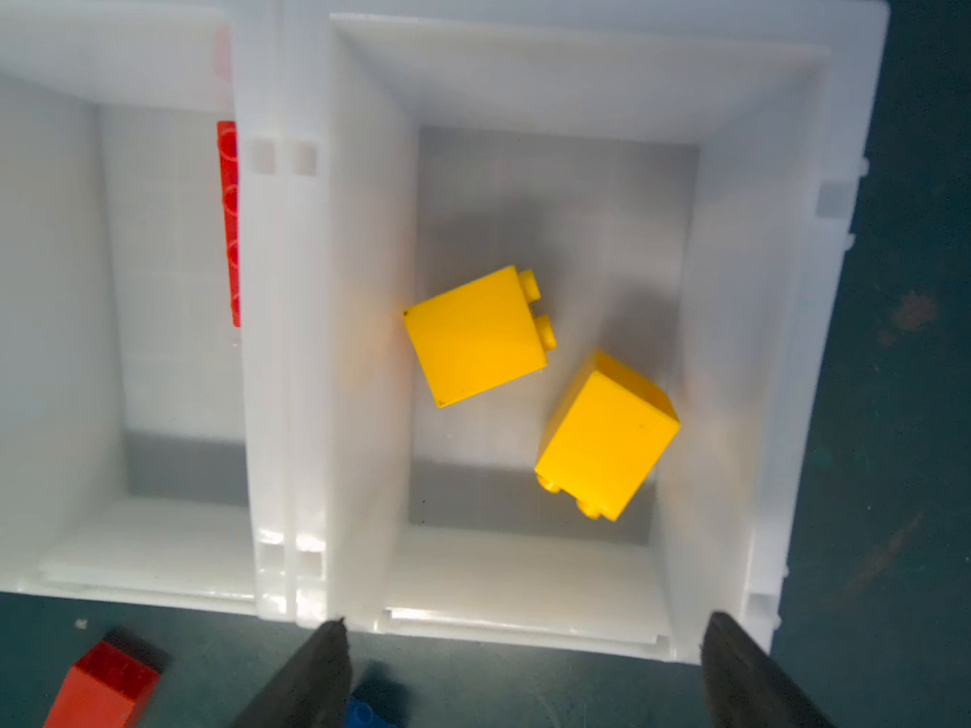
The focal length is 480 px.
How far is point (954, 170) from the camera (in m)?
0.169
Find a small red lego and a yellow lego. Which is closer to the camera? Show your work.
Small red lego: at (109, 684), depth ~ 21.3 cm
Yellow lego: at (480, 342), depth ~ 15.3 cm
Comparison: 15.3 < 21.3
Closer to the camera: yellow lego
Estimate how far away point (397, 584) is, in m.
0.169
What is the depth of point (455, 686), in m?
0.220
